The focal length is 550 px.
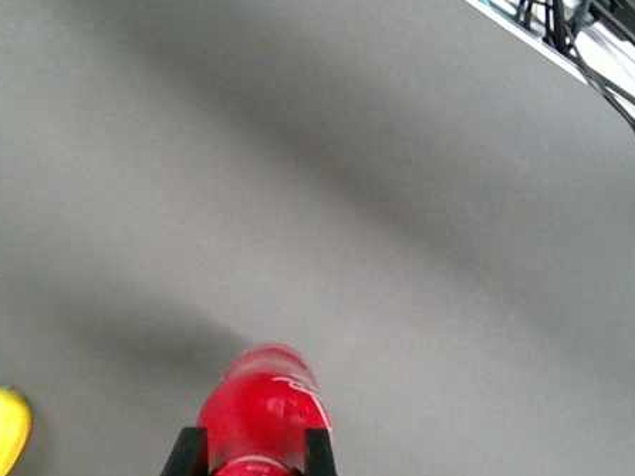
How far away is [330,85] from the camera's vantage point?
468mm

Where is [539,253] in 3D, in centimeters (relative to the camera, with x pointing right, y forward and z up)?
(18.7, 47.5, -1.4)

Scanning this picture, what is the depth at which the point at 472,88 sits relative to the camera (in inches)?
18.80

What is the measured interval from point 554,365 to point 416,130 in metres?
0.232

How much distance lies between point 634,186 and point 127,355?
1.487 feet

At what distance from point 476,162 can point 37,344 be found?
1.311 ft

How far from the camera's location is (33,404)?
43.6cm

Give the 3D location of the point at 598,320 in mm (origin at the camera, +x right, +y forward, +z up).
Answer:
(239, 477, -71)

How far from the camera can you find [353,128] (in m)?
0.468

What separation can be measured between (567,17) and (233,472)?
493 millimetres

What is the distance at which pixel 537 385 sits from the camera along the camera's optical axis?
1.541ft

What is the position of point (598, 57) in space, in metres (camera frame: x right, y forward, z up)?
(0.241, 0.494, 0.155)

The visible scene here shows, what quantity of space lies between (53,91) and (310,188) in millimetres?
230

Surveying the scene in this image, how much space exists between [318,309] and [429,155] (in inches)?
6.27

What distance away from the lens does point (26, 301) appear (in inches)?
17.31

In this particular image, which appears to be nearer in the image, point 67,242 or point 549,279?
point 67,242

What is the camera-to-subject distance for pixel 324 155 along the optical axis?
1.525 ft

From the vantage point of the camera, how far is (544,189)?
478 millimetres

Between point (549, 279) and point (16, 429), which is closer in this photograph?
point (16, 429)

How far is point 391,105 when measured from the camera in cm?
47.1

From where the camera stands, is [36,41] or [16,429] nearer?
[16,429]
